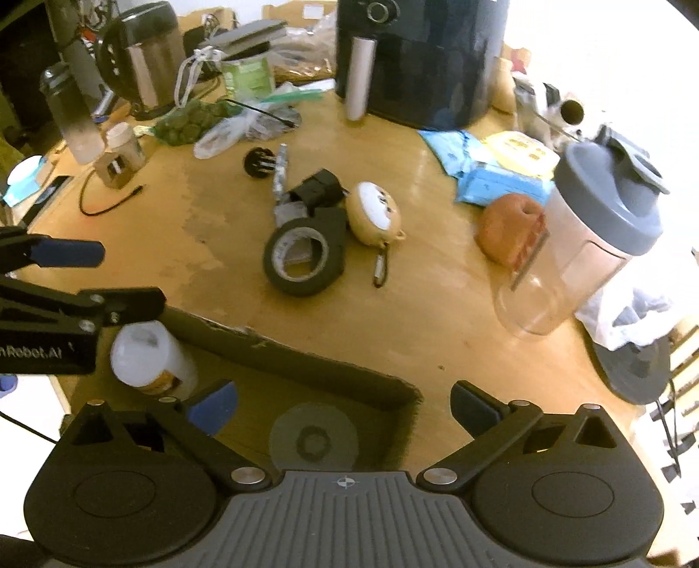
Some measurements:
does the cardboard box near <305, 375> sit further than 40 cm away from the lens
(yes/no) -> no
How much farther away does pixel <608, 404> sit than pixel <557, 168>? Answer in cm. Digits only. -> 7
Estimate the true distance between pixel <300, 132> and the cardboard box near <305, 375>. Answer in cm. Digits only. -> 39
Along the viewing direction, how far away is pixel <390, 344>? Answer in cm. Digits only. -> 28
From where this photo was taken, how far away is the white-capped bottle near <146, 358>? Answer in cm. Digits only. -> 20
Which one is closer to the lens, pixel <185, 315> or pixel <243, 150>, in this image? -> pixel <185, 315>
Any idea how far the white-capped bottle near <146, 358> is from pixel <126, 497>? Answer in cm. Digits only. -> 19
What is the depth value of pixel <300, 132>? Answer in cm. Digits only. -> 45
